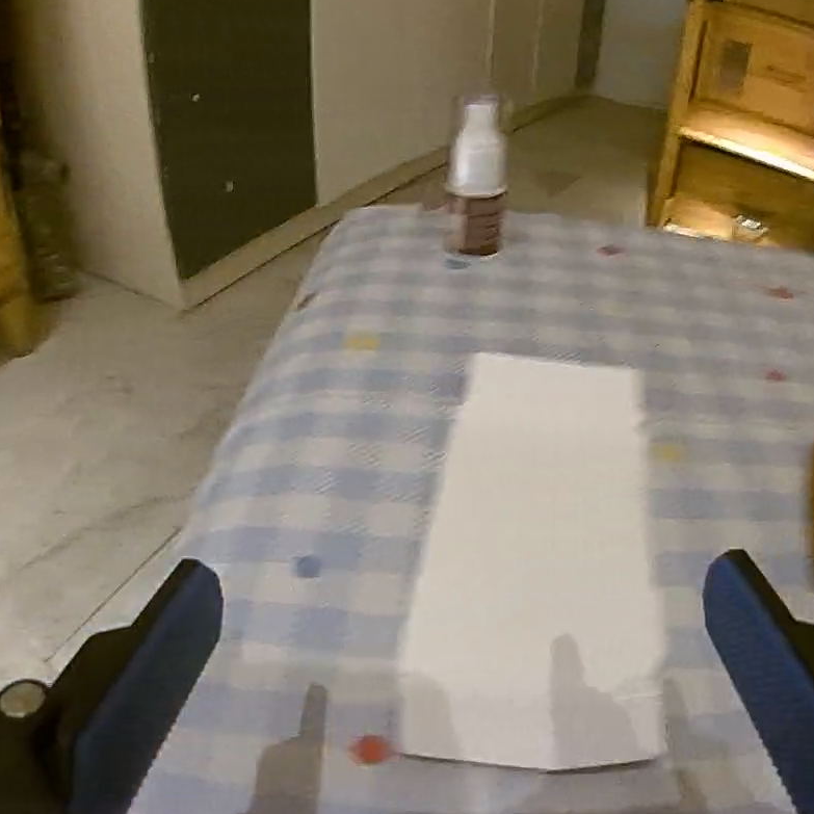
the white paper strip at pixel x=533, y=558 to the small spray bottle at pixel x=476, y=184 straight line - 21.5 cm
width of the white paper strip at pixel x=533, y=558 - 7.9 cm
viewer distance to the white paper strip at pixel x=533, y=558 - 20.6 cm
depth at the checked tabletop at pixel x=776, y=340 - 32.1 cm
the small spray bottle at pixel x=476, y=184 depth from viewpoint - 33.8 cm
